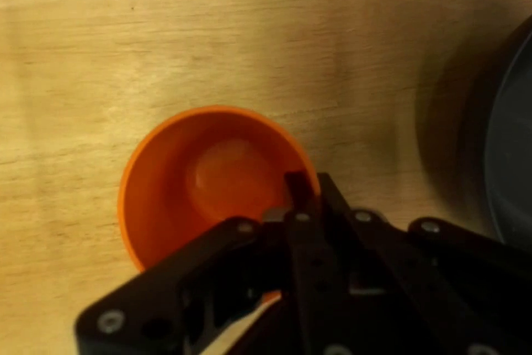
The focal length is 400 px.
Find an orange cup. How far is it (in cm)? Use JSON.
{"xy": [219, 178], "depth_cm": 21.5}
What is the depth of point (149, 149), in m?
0.170
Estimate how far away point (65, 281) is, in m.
0.241
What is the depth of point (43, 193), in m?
0.236
